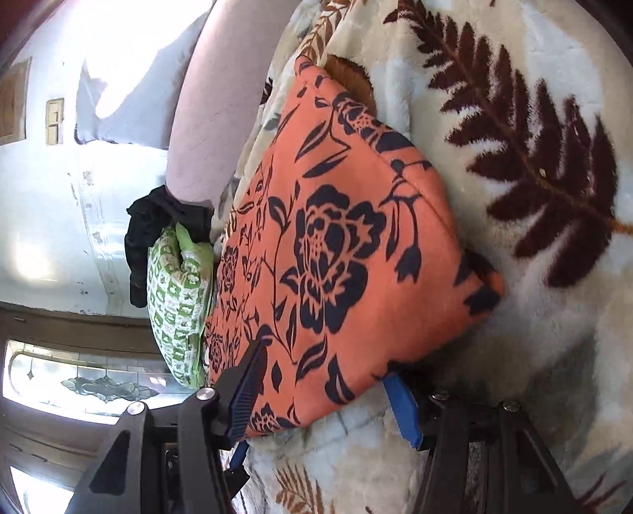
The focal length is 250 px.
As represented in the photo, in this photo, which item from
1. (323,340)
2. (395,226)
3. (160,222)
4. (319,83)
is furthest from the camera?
(160,222)

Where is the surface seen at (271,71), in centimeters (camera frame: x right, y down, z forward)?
(-7.2, -29.9, 31.7)

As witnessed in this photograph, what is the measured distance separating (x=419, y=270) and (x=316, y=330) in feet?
0.221

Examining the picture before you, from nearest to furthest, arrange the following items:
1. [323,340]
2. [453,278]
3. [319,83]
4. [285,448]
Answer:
[453,278] → [323,340] → [319,83] → [285,448]

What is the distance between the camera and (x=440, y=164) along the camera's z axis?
0.322ft

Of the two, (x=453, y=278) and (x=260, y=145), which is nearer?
(x=453, y=278)

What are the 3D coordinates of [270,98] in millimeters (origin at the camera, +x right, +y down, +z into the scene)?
(-70, -243, 323)

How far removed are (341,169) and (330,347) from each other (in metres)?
0.087

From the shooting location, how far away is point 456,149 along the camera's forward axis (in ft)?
0.297

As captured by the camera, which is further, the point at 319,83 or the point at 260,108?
the point at 260,108

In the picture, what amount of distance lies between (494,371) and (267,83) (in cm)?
45.1

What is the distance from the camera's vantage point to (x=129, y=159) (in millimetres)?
616

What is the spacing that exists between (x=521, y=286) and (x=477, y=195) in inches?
1.55

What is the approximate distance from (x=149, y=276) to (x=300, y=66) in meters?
0.611

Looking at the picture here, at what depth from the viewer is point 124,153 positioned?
1.938 ft

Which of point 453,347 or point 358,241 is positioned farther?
point 358,241

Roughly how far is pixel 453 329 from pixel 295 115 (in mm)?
173

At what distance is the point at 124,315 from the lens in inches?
42.28

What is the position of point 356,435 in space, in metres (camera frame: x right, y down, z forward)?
(0.024, 0.107, 0.122)

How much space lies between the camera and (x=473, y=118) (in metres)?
0.081

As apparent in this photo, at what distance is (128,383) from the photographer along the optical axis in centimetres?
87.7

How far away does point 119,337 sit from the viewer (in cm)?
99.4

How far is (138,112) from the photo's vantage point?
1.375 ft
